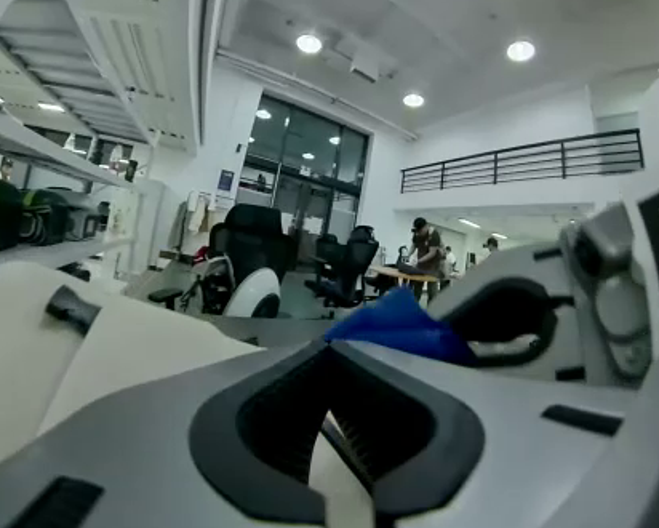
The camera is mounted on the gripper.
1. Could you estimate how far the backpack at pixel (402, 325) is from the camera (metres)?
0.13 m
2. Please determine whether the spot at pixel (346, 116) is closer to the camera than the spot at pixel (355, 172). Yes or no?
yes
3. Give the depth of the spot at pixel (427, 61) relative to the camera. In metres, please.
4.27 m
4. Which is the more faraway one, the spot at pixel (293, 221) or the spot at pixel (115, 279)?
the spot at pixel (293, 221)
5. Where along the depth axis is the spot at pixel (293, 96), counting from the camera (metres)?
5.09 m
6. Depth estimate for the spot at pixel (192, 188), please. In metres, please.
4.58 m
